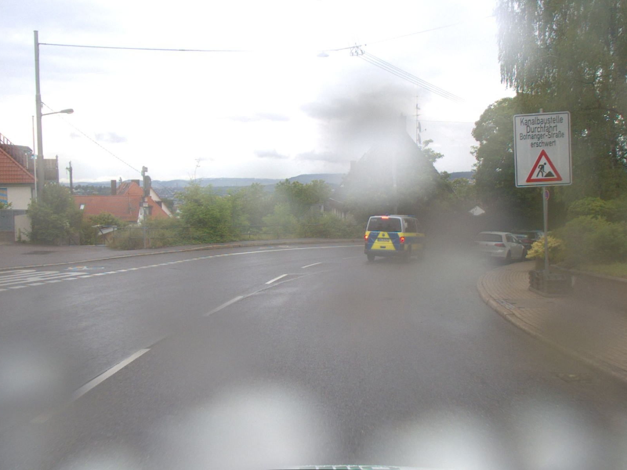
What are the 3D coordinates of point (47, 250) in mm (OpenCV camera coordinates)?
(-12761, 692, 30425)

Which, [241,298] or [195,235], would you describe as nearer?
[241,298]

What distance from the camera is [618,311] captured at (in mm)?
10962

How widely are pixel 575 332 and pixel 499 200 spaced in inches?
2151

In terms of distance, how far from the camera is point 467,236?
54423 millimetres

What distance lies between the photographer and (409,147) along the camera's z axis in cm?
4926

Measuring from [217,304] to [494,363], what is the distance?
6.52 metres

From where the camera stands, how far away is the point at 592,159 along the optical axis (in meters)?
30.6

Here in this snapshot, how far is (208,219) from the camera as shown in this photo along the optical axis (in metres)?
32.9

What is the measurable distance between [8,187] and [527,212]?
45011 millimetres

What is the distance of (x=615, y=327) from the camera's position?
935cm

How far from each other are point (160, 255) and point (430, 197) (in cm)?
2730

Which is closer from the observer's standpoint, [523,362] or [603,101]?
[523,362]

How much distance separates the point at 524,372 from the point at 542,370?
9.7 inches

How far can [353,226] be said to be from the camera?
145ft

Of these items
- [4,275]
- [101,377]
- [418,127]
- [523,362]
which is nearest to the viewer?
[101,377]

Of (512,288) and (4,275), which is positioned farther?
(4,275)

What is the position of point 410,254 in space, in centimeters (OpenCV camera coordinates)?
(413, 80, 2704)

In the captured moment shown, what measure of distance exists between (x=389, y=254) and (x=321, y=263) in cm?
290

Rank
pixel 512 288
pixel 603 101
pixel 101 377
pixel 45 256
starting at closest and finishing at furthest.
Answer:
pixel 101 377, pixel 512 288, pixel 45 256, pixel 603 101

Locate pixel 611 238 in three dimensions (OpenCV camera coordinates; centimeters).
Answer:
(689, 8, 1461)

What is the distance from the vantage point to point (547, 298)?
539 inches

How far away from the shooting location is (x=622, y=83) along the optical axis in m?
29.4
